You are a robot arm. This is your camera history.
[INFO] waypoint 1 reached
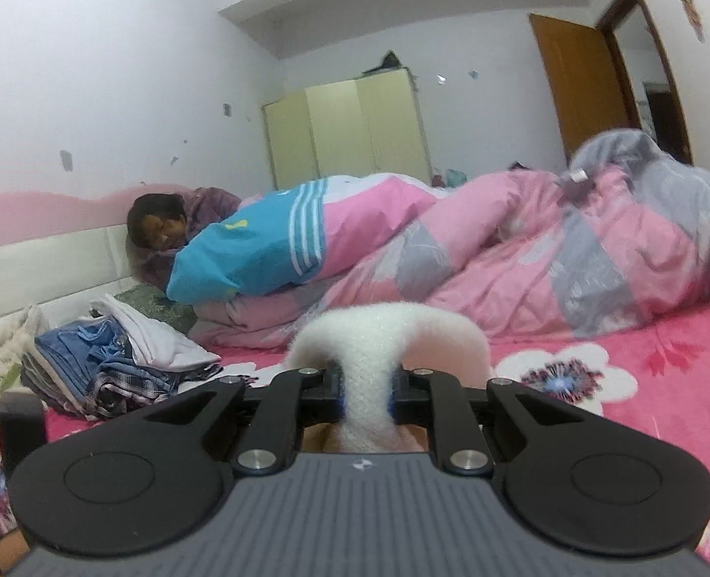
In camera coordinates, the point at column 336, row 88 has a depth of 2.35 m.
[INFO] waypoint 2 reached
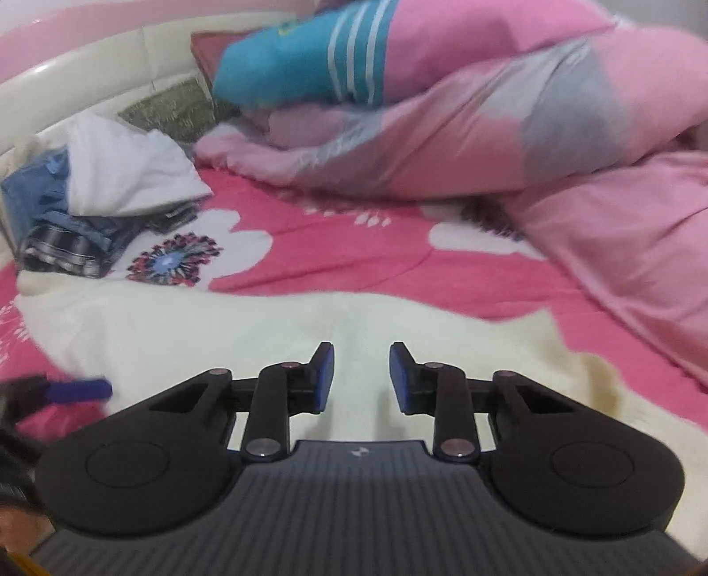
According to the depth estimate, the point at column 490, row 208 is 0.34 m from the camera.
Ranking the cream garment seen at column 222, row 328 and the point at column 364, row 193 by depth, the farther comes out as the point at column 364, row 193.
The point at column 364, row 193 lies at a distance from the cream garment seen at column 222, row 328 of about 0.21 m.
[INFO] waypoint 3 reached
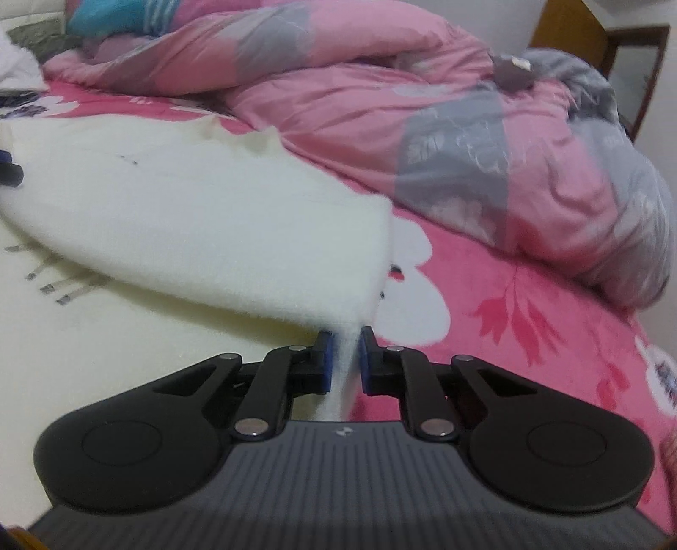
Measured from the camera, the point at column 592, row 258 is 0.32 m away.
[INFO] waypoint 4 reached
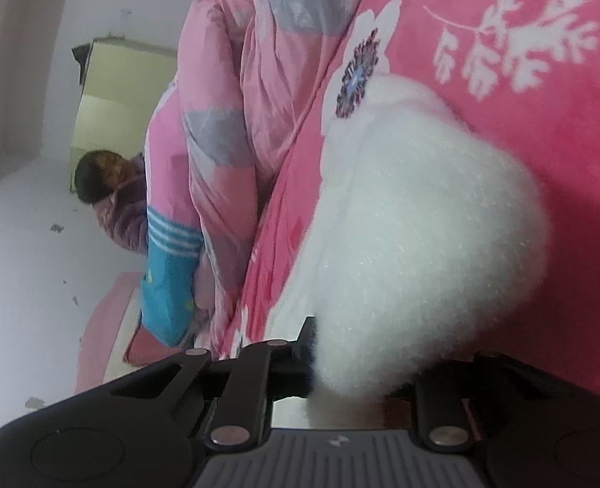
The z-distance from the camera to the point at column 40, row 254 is 1.72 m.
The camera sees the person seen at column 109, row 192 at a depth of 1.17 m.
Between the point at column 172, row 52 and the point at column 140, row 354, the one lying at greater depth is the point at column 172, row 52.
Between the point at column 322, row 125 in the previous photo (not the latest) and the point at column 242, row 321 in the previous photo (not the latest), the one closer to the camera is the point at column 242, row 321 in the previous photo (not the latest).
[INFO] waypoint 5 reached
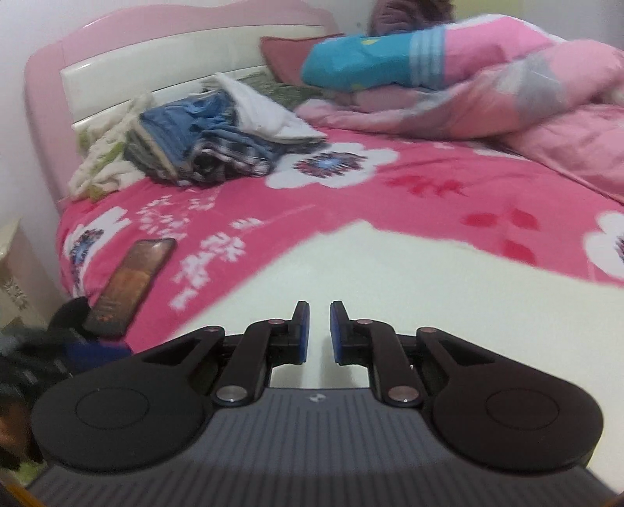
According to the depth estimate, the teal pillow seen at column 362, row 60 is 0.62 m from the camera.
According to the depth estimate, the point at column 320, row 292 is 0.22 m from the camera.
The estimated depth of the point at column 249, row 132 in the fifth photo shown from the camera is 0.54 m.
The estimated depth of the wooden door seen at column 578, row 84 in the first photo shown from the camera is 2.01 m.
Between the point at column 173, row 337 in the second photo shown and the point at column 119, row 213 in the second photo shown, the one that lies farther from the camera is the point at column 119, row 213 in the second photo shown.
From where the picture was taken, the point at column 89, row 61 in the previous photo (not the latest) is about 1.83 m away.
